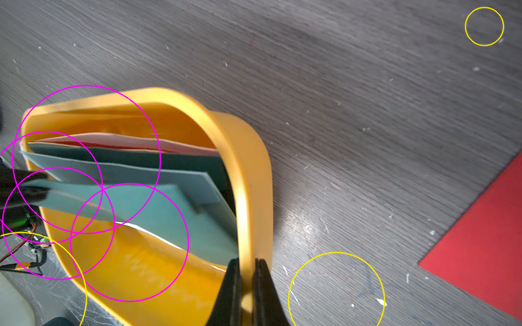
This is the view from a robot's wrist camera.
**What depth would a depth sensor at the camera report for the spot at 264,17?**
13.4 cm

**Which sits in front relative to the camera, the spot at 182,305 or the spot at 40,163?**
the spot at 40,163

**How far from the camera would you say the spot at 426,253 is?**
13.1 cm

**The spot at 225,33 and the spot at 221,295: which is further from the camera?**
the spot at 225,33

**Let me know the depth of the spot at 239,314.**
6.8 cm

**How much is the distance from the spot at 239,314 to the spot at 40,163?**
14.9 cm

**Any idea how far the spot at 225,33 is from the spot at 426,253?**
21.5 cm

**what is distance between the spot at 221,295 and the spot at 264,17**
16.2 cm

